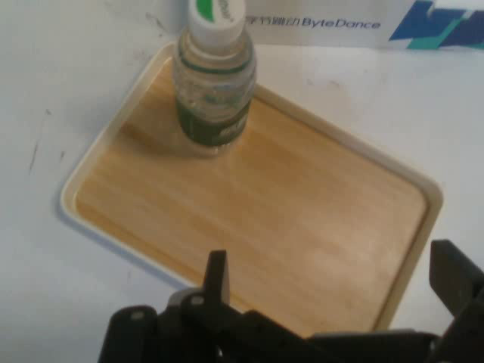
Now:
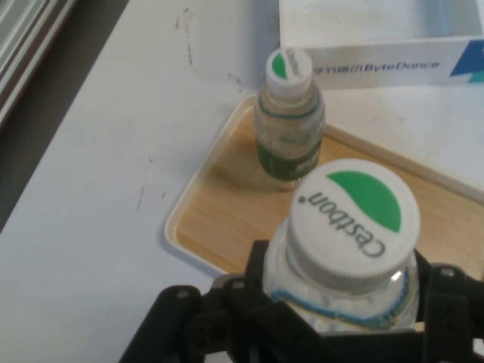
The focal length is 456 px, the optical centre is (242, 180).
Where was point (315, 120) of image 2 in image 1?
[245, 78]
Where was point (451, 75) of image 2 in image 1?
[391, 39]
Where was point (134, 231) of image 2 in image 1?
[24, 196]
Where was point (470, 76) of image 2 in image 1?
[410, 41]
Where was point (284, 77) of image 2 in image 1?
[211, 19]
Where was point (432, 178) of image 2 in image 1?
[365, 151]
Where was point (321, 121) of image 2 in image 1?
[252, 80]
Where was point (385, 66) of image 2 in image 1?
[324, 22]
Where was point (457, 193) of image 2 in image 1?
[387, 168]
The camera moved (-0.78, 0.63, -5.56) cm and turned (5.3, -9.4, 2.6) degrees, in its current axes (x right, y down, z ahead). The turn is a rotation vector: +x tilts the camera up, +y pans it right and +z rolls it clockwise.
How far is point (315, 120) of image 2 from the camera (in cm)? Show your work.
Same point in image 1: (245, 78)
Lens distortion: small
Corrected for the turn = (245, 78) rotated by (-5.3, 9.4, -2.6) degrees = (316, 119)
Shift in x = 316 - 315 = 1 px, too small to triangulate
Depth: about 35.3 cm
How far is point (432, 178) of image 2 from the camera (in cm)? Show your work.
Same point in image 1: (365, 151)
Lens distortion: small
Corrected for the turn = (365, 151) rotated by (-5.3, 9.4, -2.6) degrees = (449, 185)
Shift in x = 449 - 432 = 17 px
Pixels from centre = 449 - 242 = 207 px
Depth = (focal length * move right - pixels from centre * move ahead) / shift = (456 * (-0.78) - 207 * (-5.56)) / 17 = (-355.68 - (-1150.92)) / 17 = 795.24 / 17 = 46.8 cm
